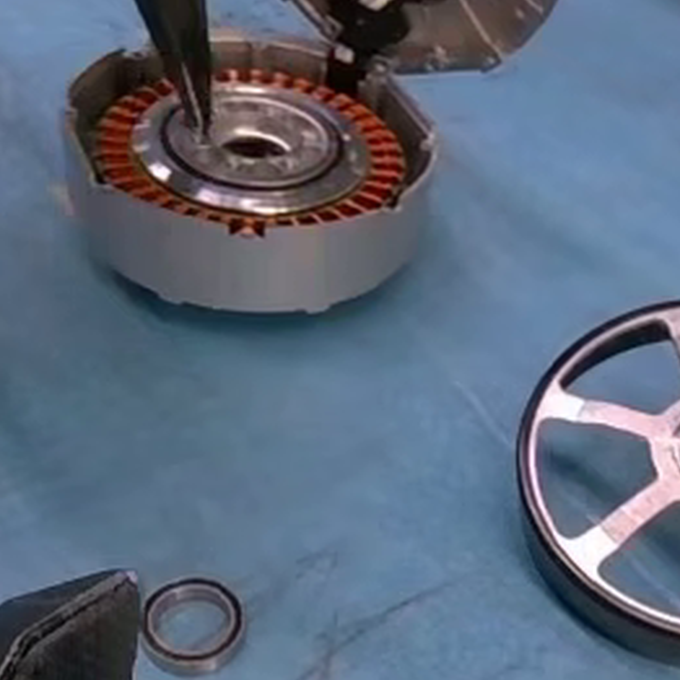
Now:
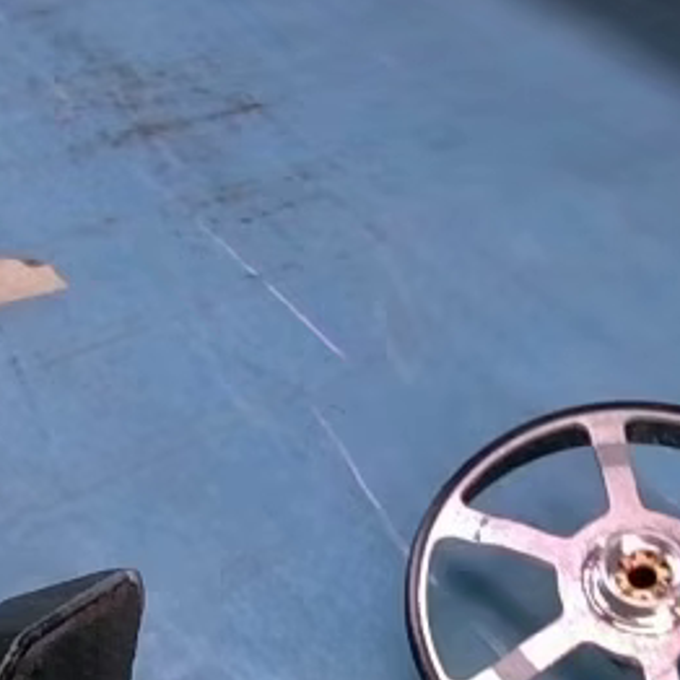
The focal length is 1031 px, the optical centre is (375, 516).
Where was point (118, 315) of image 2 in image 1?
hidden
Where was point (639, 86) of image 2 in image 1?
[679, 12]
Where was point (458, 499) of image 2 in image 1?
[557, 386]
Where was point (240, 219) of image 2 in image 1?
hidden
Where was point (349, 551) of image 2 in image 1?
[455, 438]
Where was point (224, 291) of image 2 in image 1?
hidden
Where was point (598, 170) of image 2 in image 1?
[645, 93]
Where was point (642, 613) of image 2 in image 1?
out of view
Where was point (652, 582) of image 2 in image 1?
out of view
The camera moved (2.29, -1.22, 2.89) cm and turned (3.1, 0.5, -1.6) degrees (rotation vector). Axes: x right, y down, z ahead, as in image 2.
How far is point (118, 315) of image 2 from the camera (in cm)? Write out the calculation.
Same point in image 1: hidden, so can't triangulate
Depth ≈ 25.7 cm
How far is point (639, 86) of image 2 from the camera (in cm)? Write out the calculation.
Same point in image 1: (679, 12)
Lens distortion: too large to triangulate
Depth ≈ 39.3 cm
